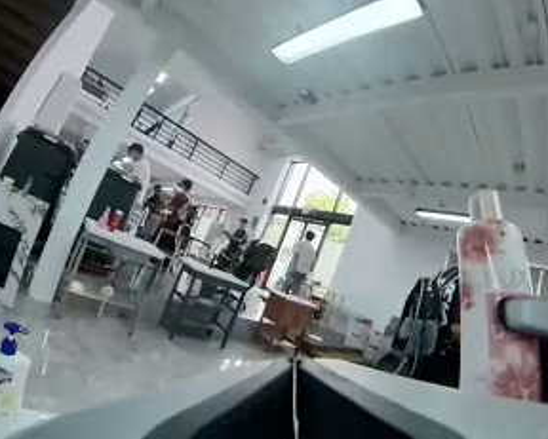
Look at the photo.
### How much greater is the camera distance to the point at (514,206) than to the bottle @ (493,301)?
Around 2.65 m

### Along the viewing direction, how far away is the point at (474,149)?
Around 2.60 m

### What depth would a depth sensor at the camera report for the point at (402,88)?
Around 2.22 m

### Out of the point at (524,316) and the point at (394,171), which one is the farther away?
The point at (394,171)

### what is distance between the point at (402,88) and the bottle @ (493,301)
Around 2.55 m

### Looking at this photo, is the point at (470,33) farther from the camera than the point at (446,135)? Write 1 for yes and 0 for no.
0

